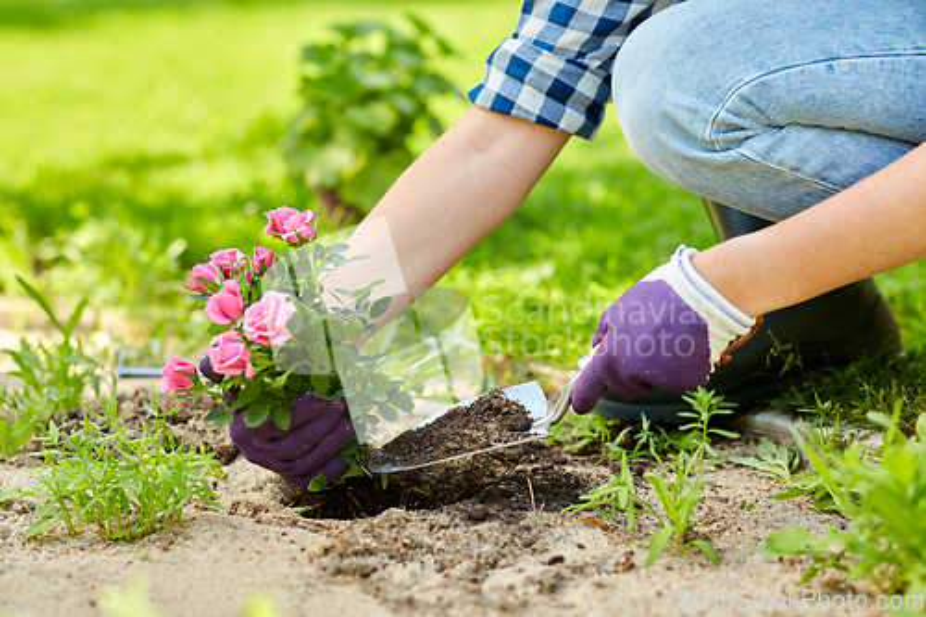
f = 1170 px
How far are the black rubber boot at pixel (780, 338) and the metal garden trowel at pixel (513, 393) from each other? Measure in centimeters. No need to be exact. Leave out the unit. 26
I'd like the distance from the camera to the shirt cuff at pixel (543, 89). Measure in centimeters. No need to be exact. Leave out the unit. 101
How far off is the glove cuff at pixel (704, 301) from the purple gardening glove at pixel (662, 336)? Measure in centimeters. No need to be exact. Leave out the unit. 4
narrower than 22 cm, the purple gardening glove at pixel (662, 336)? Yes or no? Yes.
